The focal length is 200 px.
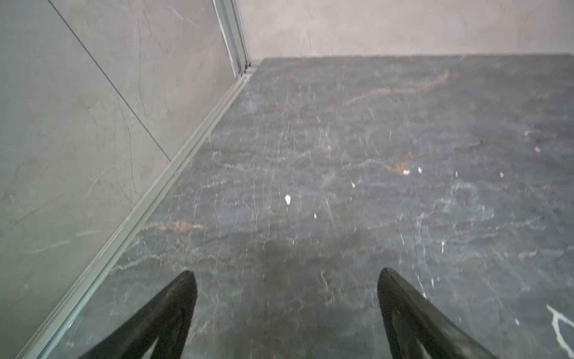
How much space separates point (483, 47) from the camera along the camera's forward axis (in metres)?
0.354

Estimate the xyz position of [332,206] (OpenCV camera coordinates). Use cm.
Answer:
(4.7, 3.5, 20.3)

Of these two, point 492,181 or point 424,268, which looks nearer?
point 424,268

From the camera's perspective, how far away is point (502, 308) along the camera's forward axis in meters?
0.138

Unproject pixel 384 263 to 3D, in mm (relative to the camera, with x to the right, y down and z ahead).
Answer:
(81, 72, 165)

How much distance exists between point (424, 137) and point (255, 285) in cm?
24.5

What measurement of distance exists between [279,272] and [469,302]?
139 mm

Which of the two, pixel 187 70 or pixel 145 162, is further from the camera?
pixel 187 70

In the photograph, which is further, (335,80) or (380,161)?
(335,80)

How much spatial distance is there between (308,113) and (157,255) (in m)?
0.249

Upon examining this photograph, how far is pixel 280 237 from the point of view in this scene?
0.623 ft

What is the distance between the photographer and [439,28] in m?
0.356

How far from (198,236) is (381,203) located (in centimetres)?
18.5

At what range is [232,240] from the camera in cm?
19.4

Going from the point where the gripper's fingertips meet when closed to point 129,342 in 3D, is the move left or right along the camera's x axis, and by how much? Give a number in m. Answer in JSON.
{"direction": "left", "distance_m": 0.040}

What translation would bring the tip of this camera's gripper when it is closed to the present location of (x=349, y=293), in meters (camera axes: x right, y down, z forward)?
(0.049, 0.038, 0.061)

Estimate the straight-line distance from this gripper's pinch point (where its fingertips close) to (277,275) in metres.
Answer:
0.083

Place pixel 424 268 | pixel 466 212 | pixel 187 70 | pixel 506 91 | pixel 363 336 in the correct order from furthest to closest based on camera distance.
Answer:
pixel 187 70
pixel 506 91
pixel 466 212
pixel 424 268
pixel 363 336

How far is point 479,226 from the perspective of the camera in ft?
0.567

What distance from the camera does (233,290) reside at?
0.167m

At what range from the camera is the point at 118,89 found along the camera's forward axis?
0.260m

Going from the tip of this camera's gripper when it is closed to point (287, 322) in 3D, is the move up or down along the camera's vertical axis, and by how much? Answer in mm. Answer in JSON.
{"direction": "down", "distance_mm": 55}

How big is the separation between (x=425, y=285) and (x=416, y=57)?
0.374 m

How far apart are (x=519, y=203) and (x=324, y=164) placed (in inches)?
7.03

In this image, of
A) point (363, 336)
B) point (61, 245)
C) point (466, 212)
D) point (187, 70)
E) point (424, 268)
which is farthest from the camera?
point (187, 70)

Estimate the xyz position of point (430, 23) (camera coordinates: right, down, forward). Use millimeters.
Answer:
(255, -242, 355)

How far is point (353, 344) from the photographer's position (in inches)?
5.37
